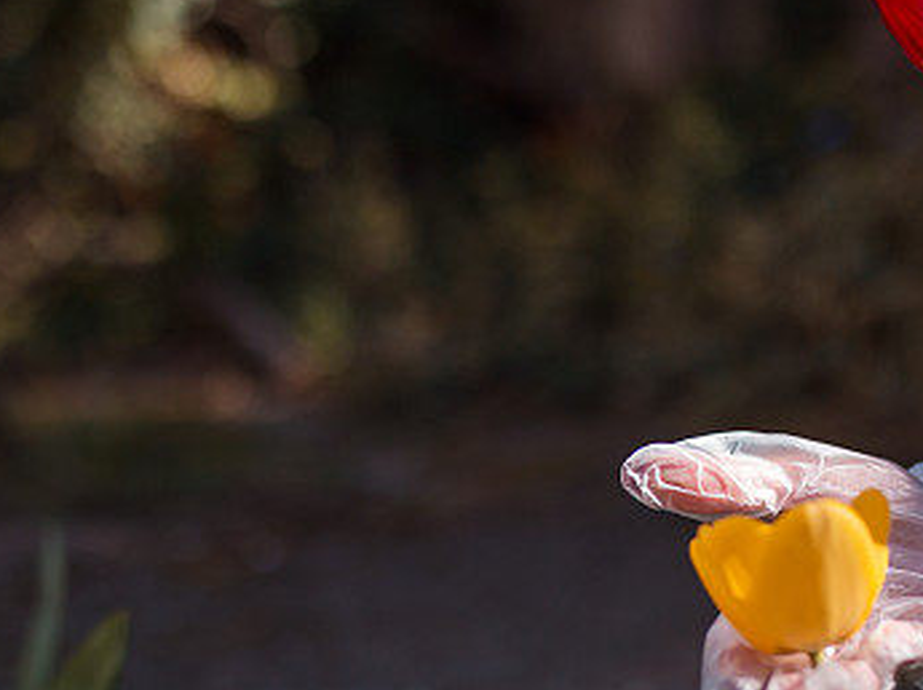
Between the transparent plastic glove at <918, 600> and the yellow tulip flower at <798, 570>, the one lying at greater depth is the transparent plastic glove.
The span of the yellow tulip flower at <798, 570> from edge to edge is 5 cm.
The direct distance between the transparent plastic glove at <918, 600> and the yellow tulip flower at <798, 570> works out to 15 cm.
